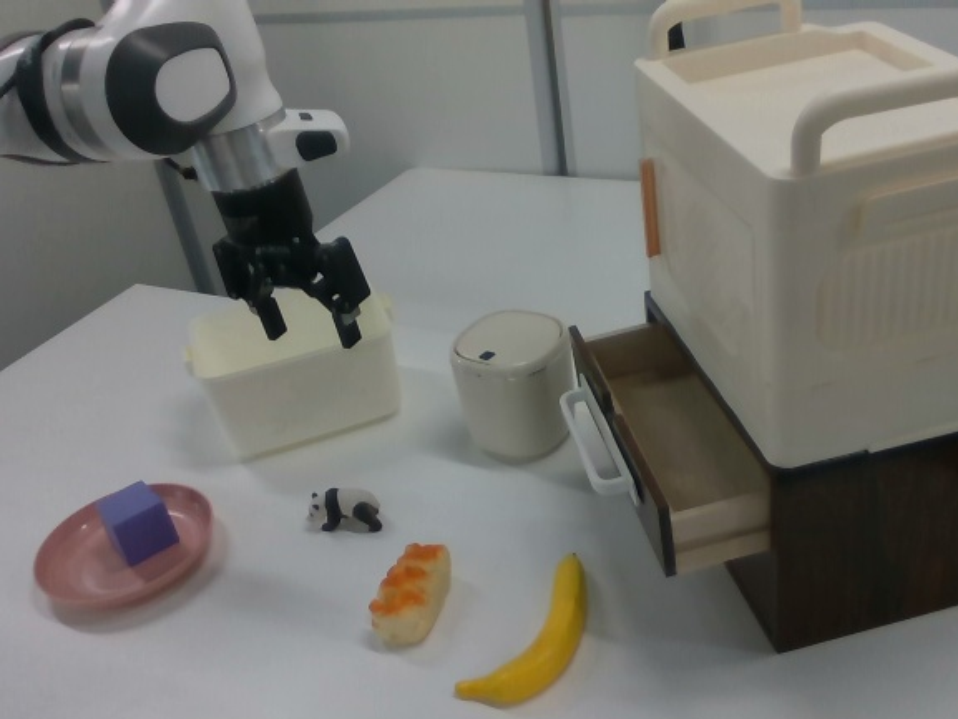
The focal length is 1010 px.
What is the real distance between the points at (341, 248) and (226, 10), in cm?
20.7
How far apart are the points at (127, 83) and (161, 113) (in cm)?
2.9
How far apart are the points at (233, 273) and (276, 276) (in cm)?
5.4
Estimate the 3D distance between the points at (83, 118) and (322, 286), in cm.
24.6
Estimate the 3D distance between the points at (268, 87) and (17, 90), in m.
0.18
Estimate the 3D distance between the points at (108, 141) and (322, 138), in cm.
17.6
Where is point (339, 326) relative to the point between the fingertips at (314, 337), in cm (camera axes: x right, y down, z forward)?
3.2, -0.8, -4.4
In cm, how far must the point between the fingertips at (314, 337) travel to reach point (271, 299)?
5.7
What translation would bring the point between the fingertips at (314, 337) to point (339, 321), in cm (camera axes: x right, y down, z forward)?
3.2, -1.2, -4.6
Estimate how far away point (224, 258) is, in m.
0.93
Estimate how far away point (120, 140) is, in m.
0.72
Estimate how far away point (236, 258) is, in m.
0.93
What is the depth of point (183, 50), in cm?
71.6
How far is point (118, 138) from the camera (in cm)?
71.5
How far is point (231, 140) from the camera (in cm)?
80.3
